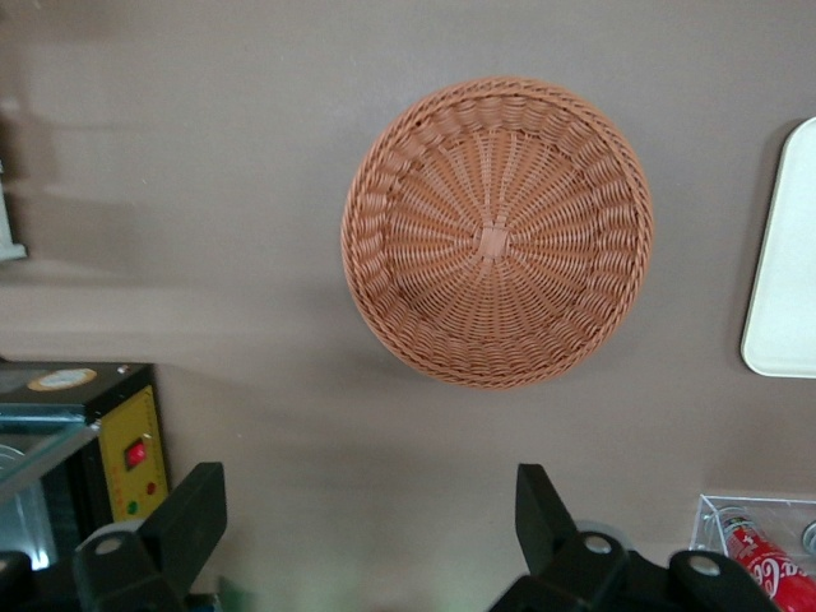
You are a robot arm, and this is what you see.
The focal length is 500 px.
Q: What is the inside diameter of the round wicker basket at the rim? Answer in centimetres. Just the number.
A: 27.6
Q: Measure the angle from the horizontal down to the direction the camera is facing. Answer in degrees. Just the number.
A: 76
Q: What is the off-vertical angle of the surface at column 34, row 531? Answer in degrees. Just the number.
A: 74
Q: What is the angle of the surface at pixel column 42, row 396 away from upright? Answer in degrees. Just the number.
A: 3
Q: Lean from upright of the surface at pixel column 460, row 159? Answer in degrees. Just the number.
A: 89
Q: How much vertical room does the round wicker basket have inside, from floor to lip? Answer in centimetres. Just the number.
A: 4.5
